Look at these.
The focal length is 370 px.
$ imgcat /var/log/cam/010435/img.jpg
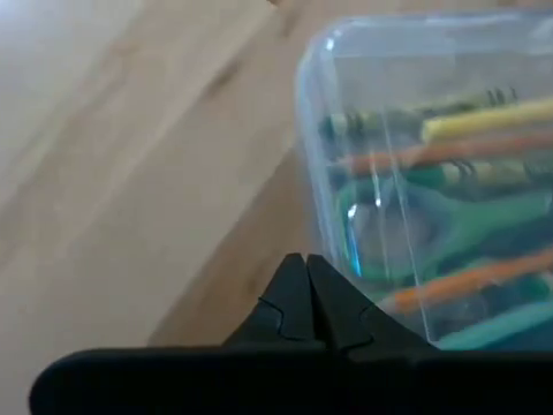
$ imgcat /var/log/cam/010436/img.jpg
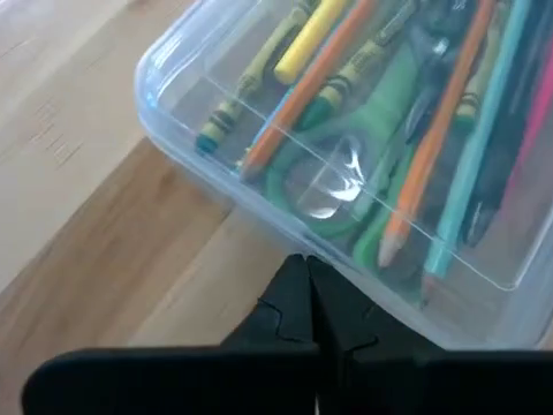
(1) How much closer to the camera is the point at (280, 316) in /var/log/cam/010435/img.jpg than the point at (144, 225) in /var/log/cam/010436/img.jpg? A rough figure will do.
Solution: 8 centimetres
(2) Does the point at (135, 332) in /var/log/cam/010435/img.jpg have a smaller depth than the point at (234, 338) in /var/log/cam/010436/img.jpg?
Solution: no
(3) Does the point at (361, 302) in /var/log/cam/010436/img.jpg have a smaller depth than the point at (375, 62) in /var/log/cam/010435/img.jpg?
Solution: yes
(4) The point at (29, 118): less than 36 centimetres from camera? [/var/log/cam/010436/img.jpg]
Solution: yes
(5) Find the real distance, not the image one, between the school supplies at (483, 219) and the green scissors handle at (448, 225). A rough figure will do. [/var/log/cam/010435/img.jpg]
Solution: roughly 2 centimetres
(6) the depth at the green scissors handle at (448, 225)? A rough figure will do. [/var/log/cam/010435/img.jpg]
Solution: roughly 16 centimetres
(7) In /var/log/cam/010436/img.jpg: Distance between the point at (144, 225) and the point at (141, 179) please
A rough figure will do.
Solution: roughly 2 centimetres
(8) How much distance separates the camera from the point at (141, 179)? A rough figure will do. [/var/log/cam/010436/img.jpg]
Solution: roughly 15 centimetres
